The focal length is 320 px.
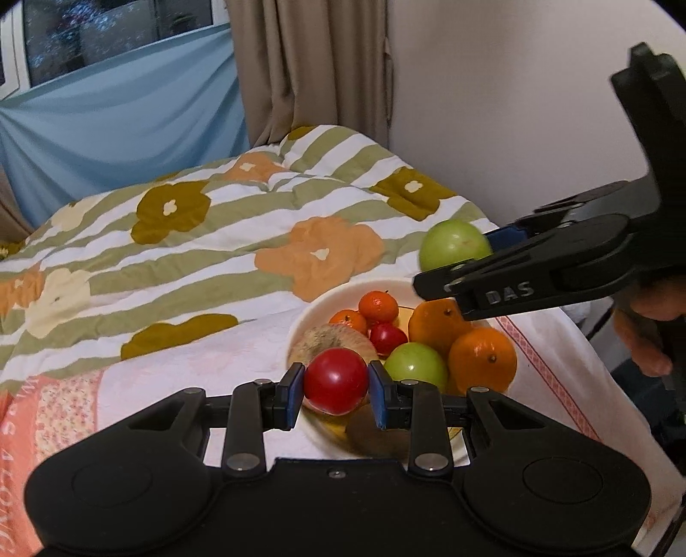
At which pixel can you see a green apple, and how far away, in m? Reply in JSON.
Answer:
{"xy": [414, 366], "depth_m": 0.241}

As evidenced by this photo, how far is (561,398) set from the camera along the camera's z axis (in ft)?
0.860

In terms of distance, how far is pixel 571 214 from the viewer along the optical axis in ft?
0.444

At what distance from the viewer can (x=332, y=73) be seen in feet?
3.365

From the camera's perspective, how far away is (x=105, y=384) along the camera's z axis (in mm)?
281

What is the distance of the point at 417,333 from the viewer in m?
0.282

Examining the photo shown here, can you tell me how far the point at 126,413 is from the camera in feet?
0.848

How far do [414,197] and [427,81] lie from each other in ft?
1.885

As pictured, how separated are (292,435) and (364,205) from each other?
0.654m

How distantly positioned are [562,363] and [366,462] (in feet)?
1.101

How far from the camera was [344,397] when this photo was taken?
0.460ft

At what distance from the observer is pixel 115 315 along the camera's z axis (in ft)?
1.974

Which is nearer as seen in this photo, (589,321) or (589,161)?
(589,161)

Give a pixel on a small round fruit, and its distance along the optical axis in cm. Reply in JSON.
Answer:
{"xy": [337, 386], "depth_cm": 14.0}

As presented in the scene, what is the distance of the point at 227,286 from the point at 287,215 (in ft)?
0.840

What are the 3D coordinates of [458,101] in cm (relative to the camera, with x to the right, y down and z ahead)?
(42.2, -68.7, 90.7)

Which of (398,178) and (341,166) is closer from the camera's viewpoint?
(398,178)

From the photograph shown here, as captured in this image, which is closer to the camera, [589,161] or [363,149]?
[589,161]

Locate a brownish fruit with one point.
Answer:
(330,340)

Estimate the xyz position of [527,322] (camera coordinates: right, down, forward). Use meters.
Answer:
(0.226, 0.029, 0.332)

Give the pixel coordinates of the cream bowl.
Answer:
[300,326]
